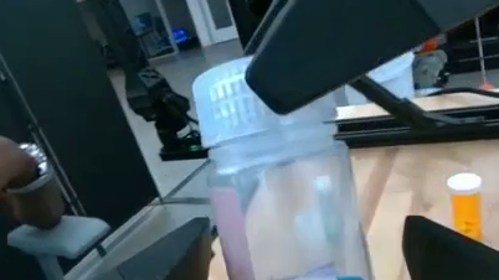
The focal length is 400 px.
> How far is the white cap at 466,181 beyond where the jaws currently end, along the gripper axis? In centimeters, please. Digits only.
22.4
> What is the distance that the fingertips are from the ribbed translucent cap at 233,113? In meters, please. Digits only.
0.043
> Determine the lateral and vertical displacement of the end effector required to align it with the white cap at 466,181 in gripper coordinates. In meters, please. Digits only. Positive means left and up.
(-0.161, -0.081)
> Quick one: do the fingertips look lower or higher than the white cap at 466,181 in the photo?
lower
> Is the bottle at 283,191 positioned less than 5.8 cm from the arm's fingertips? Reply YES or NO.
YES
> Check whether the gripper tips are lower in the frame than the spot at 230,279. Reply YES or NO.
NO
